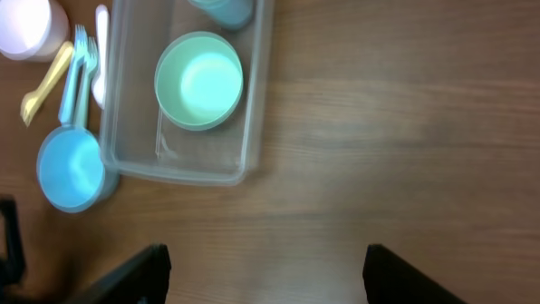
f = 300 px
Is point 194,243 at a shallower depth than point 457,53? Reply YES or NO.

NO

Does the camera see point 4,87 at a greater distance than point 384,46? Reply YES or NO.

YES

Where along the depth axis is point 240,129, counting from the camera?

412mm

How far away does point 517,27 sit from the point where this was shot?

340mm

